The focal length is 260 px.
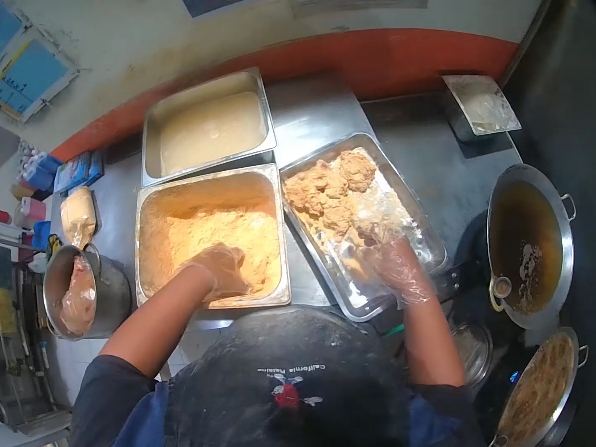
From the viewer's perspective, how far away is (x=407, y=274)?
392 mm

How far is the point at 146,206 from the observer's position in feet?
1.645

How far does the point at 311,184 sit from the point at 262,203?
0.414 ft

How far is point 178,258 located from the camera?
59.3cm

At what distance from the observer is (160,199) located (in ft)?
1.702

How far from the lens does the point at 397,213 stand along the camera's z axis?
1.963 feet

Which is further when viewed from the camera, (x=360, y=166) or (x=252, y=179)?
(x=360, y=166)

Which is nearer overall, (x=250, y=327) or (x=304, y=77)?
(x=250, y=327)

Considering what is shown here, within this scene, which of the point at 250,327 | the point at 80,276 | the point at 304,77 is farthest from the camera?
the point at 304,77

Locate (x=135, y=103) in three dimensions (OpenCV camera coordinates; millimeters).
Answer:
(-458, -355, 578)

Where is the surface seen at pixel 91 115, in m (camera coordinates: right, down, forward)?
(-0.609, -0.335, 0.542)

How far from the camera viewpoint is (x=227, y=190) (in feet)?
1.804

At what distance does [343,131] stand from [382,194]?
19.5 centimetres

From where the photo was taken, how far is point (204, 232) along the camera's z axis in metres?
0.605

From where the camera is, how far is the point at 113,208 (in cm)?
67.7

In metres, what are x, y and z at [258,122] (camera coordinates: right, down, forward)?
(-0.093, -0.244, 0.587)

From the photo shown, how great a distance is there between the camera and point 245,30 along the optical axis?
1.656 ft

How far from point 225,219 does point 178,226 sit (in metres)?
0.131

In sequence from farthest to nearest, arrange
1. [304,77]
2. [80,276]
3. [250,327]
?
[304,77]
[80,276]
[250,327]

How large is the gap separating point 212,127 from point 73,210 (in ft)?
1.734

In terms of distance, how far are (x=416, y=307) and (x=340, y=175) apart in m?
0.344

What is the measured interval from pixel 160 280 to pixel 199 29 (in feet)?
1.997
